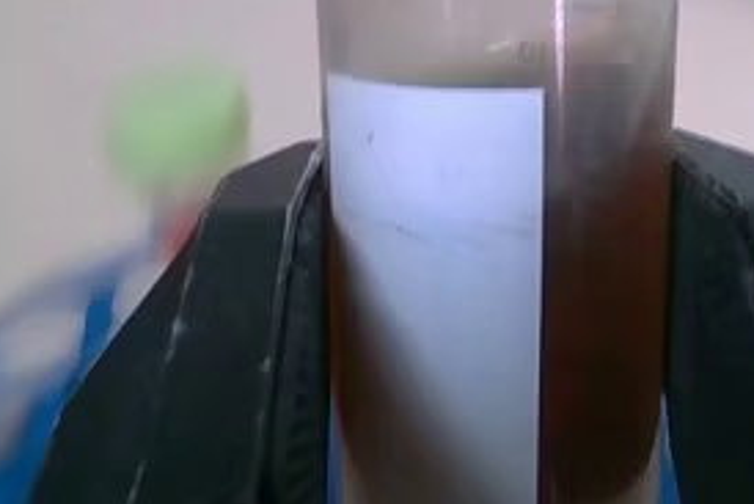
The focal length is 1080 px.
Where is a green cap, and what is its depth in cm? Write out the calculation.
Location: (171, 150)
Edges: (108, 130), (246, 130)
Span in pixels = 246 - 108 = 138 px
Physical span ≈ 3.4 cm
Distance = focal length × physical span / span in pixels = 1080 × 3.4 / 138 = 26.6 cm
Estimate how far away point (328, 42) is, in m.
0.083
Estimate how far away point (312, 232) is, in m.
0.081
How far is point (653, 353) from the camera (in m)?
0.084
